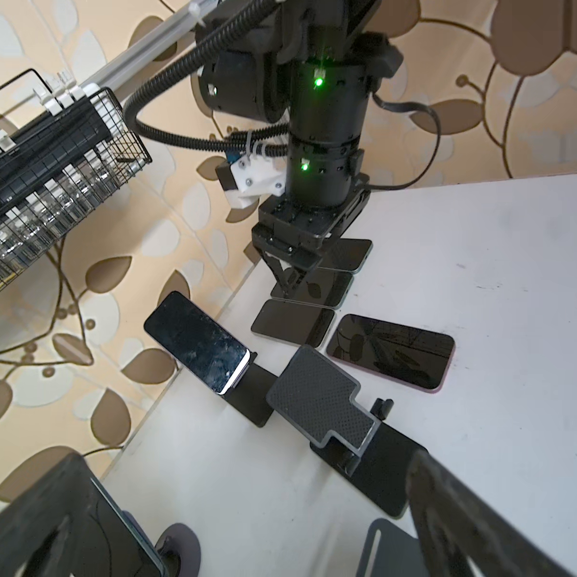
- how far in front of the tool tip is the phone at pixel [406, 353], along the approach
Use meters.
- 0.255 m
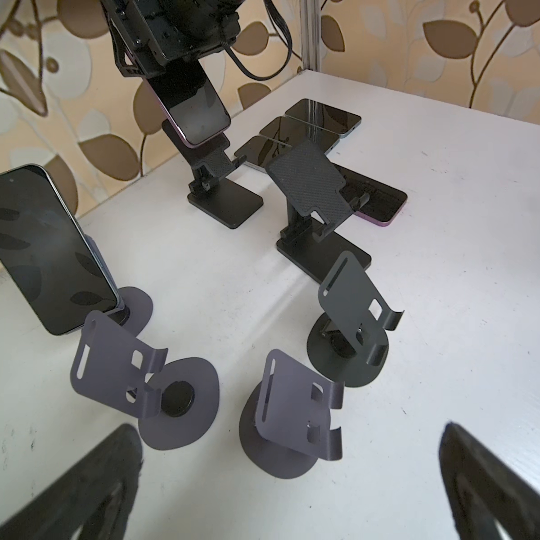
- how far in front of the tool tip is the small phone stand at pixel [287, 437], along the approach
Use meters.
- 0.080 m
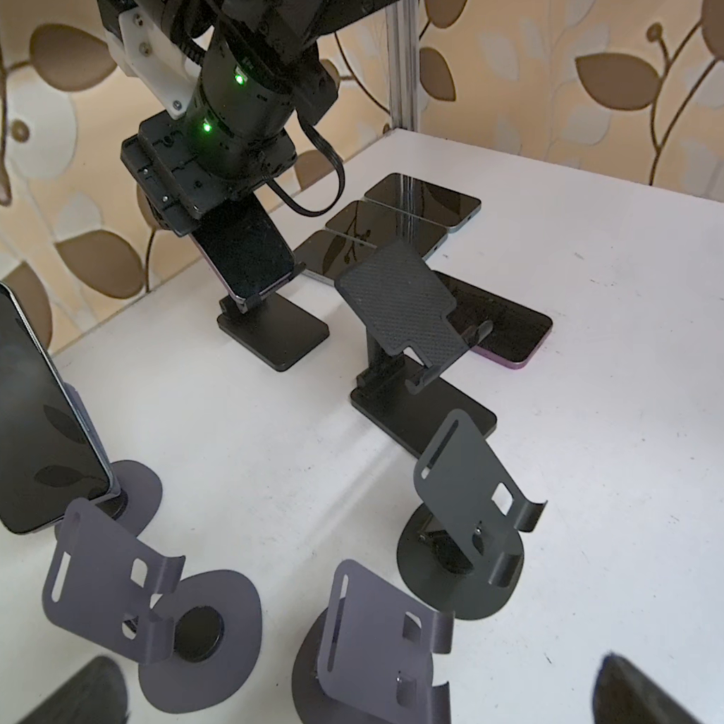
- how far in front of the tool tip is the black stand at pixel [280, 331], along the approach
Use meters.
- 0.410 m
